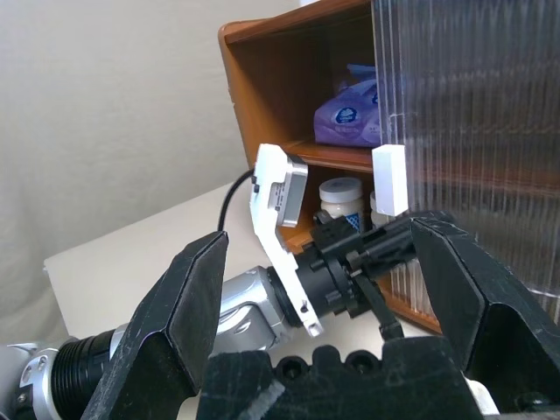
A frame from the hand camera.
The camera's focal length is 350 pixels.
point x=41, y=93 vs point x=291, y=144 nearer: point x=291, y=144
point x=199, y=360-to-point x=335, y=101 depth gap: 0.36 m
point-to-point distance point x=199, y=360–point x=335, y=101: 0.41 m
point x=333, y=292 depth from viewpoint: 0.22 m
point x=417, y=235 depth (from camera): 0.10 m
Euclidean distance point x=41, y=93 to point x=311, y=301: 0.81 m
